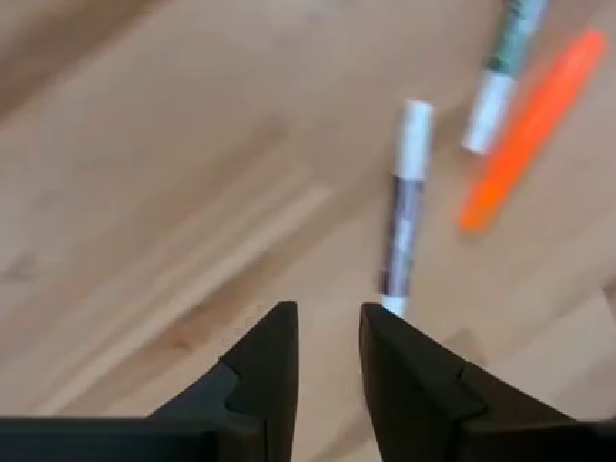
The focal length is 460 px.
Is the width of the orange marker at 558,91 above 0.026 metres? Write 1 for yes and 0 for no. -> 0
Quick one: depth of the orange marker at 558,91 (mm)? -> The depth is 180 millimetres.
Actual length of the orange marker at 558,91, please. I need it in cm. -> My estimate is 9.1 centimetres.
